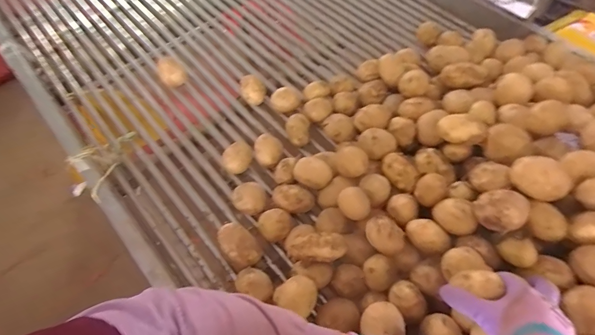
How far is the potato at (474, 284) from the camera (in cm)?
42.0
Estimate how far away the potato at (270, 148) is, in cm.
66.5
